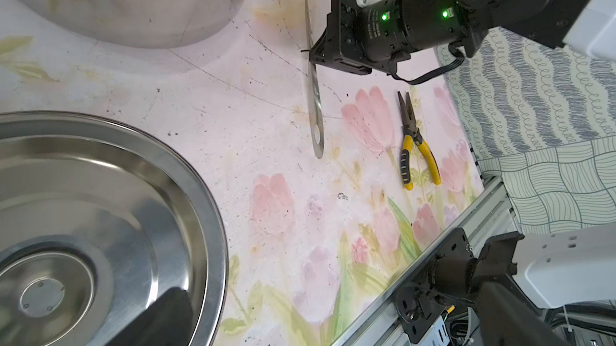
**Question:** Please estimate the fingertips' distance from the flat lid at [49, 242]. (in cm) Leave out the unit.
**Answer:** 25.0

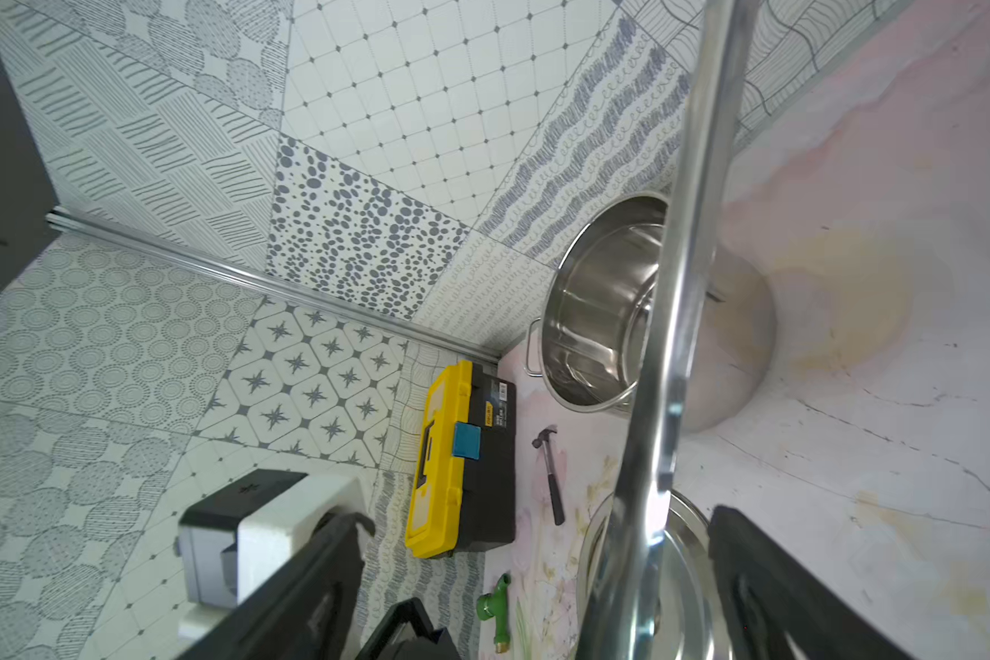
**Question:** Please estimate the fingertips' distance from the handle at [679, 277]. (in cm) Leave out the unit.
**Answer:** 6.8

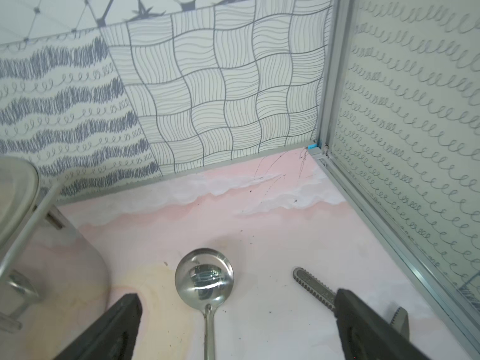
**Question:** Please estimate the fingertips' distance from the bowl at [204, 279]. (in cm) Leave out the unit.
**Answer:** 17.8

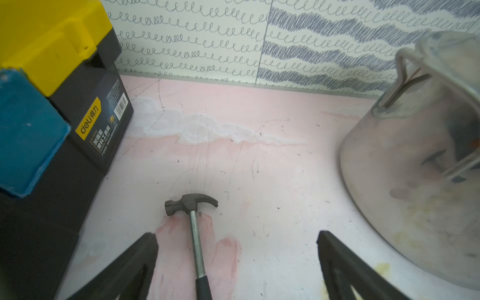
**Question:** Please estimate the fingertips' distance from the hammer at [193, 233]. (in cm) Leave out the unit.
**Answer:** 12.2

